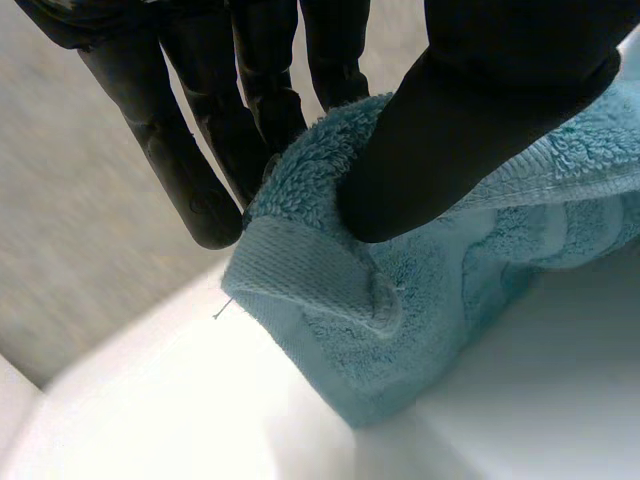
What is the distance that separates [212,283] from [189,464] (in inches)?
14.52

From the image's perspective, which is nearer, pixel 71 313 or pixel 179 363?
pixel 179 363

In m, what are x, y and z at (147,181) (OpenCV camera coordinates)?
(-0.290, -0.103, 0.653)

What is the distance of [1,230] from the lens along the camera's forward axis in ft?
1.939

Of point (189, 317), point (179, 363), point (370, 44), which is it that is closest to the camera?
point (179, 363)

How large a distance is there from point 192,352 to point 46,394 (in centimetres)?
32.3

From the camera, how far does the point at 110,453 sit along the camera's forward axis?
377mm

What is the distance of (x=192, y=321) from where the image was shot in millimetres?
554

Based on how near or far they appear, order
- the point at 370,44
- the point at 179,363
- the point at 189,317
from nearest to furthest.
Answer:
the point at 179,363 < the point at 189,317 < the point at 370,44

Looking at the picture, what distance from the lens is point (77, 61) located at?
0.587 meters

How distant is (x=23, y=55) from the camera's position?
560 mm

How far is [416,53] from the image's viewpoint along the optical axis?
795 millimetres

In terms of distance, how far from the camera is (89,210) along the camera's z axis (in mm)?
630

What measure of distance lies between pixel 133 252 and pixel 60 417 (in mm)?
266

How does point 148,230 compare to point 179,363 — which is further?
point 148,230

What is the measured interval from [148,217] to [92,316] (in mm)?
193

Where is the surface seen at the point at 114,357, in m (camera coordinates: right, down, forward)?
(-0.314, 0.174, 0.593)

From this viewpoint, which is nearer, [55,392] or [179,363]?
[179,363]

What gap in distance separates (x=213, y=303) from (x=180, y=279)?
167 mm

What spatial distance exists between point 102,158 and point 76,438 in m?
0.407

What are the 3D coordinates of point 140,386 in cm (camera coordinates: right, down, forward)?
(-21.6, 17.1, 46.6)

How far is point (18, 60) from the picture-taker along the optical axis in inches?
22.03

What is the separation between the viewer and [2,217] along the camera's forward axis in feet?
1.930
